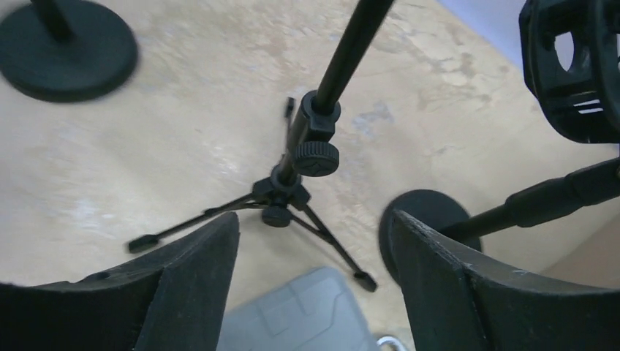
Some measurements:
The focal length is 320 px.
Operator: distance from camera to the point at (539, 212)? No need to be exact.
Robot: Roughly 202 millimeters.
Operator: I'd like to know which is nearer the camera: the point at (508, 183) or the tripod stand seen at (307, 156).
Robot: The tripod stand seen at (307, 156) is nearer the lens.
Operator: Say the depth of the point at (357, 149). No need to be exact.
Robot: Its depth is about 335 millimeters.
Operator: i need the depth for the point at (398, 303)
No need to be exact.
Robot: About 284 millimeters from the camera.
